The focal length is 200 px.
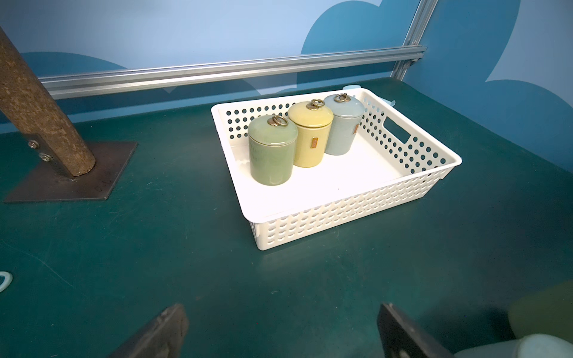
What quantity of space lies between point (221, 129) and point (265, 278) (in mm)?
206

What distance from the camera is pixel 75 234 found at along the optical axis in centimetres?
26.8

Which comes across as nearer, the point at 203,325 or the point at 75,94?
the point at 203,325

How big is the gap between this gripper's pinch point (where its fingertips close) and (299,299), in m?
0.16

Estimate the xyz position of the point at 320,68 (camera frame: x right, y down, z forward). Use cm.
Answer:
(10.6, -33.0, 56.3)

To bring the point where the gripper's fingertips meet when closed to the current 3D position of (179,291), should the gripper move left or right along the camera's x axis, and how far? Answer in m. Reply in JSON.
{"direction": "left", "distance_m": 0.120}

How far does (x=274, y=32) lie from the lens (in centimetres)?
50.3

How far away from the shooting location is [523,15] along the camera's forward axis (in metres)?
0.46

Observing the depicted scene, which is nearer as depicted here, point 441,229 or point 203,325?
point 203,325

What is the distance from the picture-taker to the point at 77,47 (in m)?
0.38

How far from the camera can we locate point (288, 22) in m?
0.50

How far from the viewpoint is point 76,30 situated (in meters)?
0.37

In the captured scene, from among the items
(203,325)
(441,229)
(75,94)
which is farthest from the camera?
(75,94)

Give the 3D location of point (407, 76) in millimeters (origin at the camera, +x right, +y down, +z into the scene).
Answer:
(452, -398, 726)

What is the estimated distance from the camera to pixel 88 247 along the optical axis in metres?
0.26

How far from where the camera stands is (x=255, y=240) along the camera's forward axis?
281 millimetres

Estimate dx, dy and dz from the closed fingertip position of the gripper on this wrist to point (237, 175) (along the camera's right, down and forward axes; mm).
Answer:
(-54, -71, 143)

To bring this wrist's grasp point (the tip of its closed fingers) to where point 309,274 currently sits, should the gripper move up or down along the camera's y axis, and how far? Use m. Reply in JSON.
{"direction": "down", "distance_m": 0.046}

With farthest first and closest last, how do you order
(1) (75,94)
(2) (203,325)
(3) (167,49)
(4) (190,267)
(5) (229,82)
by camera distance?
(5) (229,82), (3) (167,49), (1) (75,94), (4) (190,267), (2) (203,325)

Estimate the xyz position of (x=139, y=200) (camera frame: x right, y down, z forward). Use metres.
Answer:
(-0.221, 0.008, 0.309)

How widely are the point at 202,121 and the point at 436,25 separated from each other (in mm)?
747

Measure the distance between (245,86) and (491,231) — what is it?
590mm

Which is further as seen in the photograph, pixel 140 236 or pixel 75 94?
pixel 75 94

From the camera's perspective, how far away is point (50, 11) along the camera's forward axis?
0.34m

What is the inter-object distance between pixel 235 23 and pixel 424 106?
0.55 metres

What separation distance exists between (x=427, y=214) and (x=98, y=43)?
2.208 feet

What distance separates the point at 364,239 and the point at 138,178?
376 mm
